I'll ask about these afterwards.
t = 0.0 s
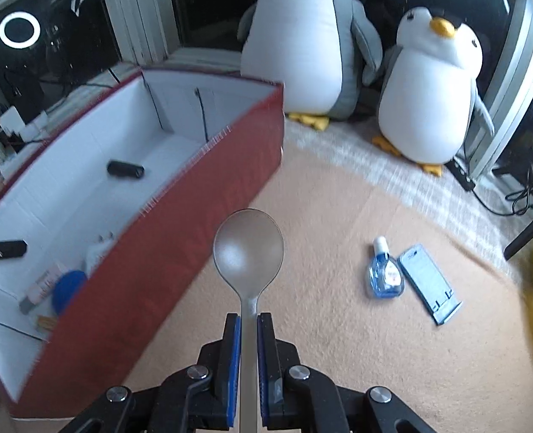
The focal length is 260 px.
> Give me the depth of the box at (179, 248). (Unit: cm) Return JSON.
{"value_cm": 17.3}
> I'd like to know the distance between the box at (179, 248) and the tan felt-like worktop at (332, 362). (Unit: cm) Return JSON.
{"value_cm": 14.4}
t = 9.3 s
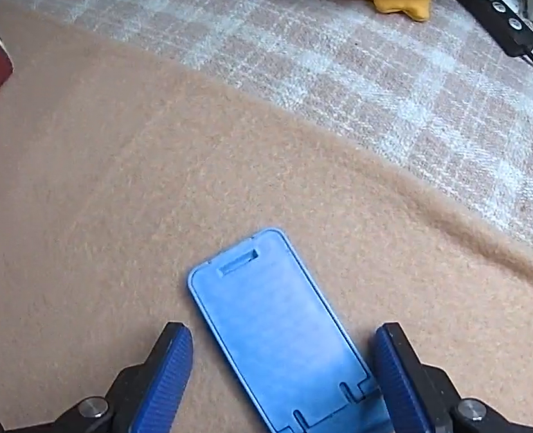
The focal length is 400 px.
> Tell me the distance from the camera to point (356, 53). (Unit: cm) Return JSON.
{"value_cm": 16.7}
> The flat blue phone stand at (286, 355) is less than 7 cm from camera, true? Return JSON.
{"value": false}
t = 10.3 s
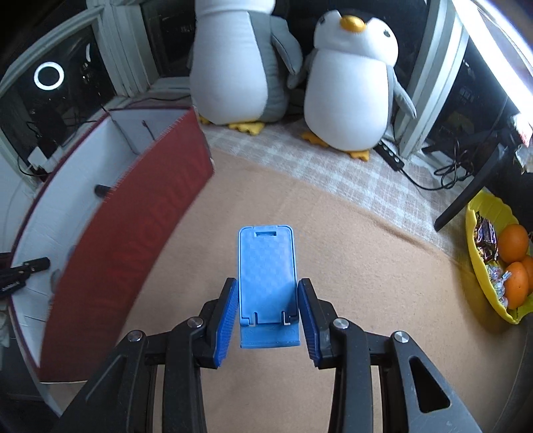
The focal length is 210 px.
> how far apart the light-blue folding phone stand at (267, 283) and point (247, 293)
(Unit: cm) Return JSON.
{"value_cm": 1.4}
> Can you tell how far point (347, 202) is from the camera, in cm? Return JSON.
{"value_cm": 23.3}
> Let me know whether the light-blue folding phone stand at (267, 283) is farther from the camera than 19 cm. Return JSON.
{"value": false}
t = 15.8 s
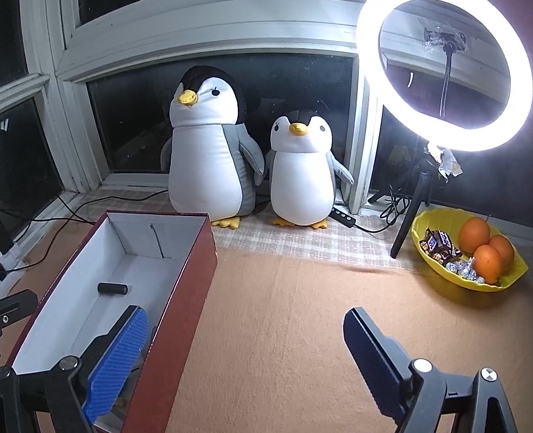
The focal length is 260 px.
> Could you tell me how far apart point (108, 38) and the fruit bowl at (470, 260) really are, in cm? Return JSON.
{"value_cm": 83.7}
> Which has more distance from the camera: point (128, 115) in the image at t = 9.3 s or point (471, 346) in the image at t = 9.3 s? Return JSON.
{"value": "point (128, 115) in the image at t = 9.3 s"}
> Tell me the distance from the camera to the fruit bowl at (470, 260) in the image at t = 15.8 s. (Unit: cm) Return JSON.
{"value_cm": 37.4}
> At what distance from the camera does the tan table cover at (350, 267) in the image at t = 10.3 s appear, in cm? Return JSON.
{"value_cm": 19.9}
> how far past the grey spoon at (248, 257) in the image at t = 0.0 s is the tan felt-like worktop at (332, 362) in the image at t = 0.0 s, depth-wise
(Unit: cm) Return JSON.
{"value_cm": 4.3}
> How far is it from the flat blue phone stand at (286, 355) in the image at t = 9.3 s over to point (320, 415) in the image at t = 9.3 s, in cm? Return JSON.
{"value_cm": 2.2}
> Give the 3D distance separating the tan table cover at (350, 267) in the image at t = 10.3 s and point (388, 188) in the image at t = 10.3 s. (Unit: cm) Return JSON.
{"value_cm": 13.6}
